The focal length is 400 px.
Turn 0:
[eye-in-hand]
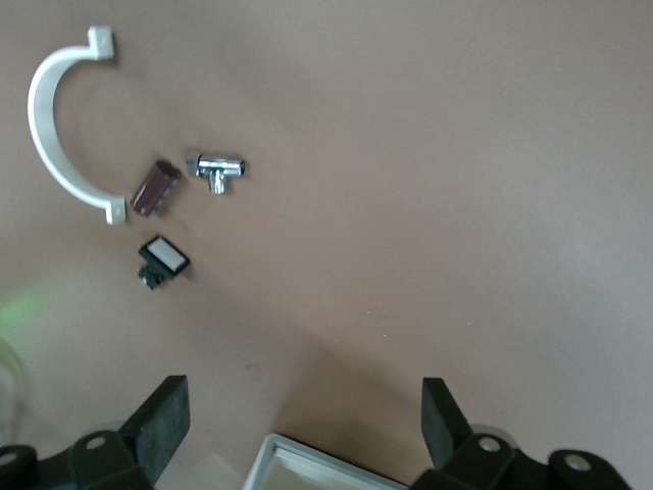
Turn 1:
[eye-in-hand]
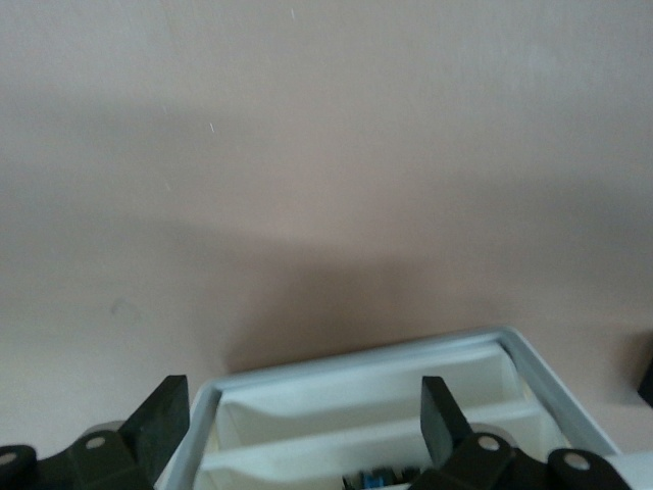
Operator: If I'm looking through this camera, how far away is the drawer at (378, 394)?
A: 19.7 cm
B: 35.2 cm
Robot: B
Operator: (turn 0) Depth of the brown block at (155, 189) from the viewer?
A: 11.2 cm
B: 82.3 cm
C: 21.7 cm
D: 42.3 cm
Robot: D
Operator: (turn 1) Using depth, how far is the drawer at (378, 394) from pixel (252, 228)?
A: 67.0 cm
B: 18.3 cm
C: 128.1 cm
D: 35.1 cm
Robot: B
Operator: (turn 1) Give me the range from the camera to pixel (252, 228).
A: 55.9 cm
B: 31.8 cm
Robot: B
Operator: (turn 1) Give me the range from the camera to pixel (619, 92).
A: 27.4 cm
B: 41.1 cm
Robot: A
